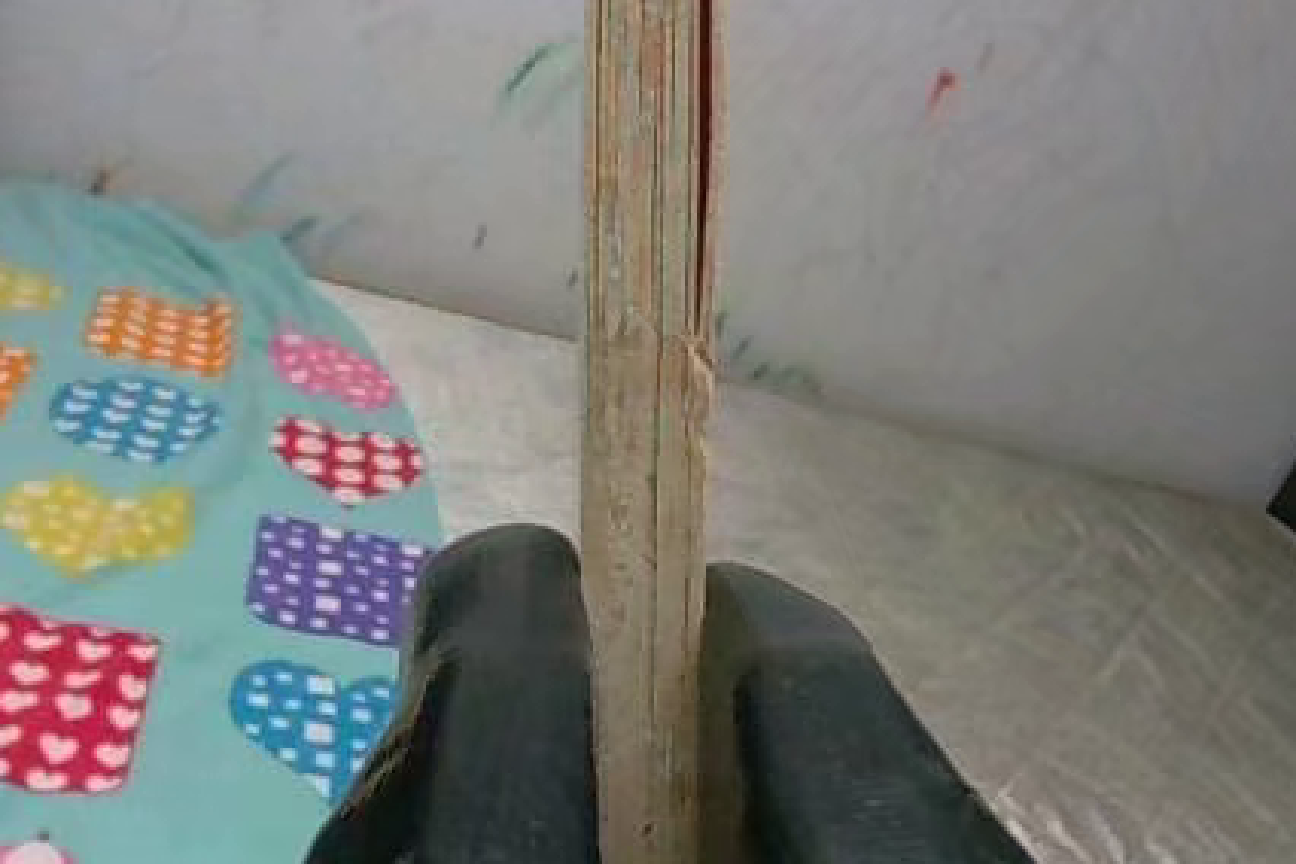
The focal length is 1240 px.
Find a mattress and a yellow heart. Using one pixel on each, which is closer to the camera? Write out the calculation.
Mattress: at (1248, 774), depth ~ 103.2 cm
Yellow heart: at (80, 527), depth ~ 80.6 cm
Depths: 80.6 < 103.2
Closer: yellow heart
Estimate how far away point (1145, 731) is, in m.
1.037
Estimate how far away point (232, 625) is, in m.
0.770
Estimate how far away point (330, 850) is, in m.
0.070
